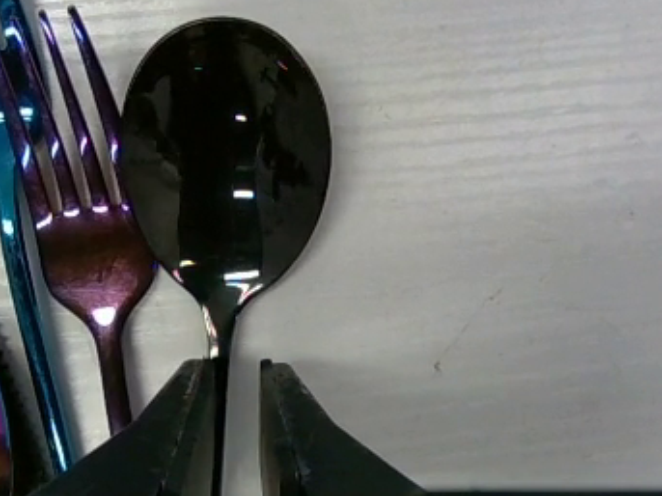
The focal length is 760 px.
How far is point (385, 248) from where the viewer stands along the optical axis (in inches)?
6.11

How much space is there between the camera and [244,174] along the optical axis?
0.14 metres

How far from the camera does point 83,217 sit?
5.74 inches

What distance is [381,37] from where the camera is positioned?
0.492 feet

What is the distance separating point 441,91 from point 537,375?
6.1cm

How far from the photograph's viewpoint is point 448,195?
15.5 cm

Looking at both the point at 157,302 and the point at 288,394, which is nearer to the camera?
the point at 288,394

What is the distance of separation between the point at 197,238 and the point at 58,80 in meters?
0.04

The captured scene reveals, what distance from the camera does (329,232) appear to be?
15.4 centimetres

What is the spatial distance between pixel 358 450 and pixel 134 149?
0.07 meters

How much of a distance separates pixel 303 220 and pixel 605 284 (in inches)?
2.47

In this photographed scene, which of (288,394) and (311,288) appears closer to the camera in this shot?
(288,394)

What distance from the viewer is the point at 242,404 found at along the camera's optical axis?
0.16 metres

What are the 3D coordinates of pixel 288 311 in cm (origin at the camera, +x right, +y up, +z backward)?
(-0.9, -1.3, -15.5)

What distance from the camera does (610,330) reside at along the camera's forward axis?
16.1 centimetres

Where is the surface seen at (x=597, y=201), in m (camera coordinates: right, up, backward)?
(0.052, 0.009, -0.157)

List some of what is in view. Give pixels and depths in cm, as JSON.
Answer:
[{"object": "black spoon", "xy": [226, 161], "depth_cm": 13.9}, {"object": "purple fork", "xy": [95, 257], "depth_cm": 14.7}]

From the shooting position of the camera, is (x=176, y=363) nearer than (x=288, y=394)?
No
